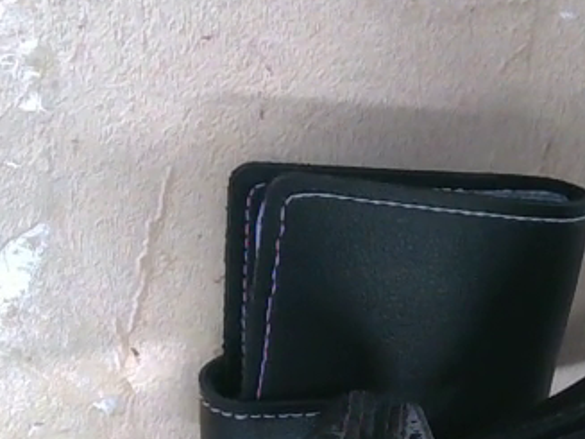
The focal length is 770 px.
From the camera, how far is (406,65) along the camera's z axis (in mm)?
161

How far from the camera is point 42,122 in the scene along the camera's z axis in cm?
15.4

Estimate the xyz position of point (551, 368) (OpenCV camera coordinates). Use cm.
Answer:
(6.1, 3.5, 17.2)

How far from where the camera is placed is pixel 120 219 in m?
0.162

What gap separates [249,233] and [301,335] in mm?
22

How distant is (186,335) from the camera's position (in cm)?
17.2

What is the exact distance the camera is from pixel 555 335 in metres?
0.167

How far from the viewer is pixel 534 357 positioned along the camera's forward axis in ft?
0.544

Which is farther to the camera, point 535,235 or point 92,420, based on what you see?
point 92,420

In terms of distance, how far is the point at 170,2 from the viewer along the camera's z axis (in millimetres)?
151

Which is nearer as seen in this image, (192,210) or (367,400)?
(367,400)

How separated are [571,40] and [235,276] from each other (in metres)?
0.088

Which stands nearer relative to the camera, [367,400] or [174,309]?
[367,400]

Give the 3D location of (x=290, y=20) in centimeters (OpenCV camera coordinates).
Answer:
(0.0, -3.8, 15.5)

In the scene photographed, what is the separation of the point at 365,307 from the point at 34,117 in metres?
0.071

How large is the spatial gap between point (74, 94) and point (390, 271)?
0.067m

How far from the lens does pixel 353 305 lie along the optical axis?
0.150m

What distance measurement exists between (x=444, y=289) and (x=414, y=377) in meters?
0.020

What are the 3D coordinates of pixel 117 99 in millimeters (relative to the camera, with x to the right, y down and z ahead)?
(-32, -22, 155)

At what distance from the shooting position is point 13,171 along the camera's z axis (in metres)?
0.156
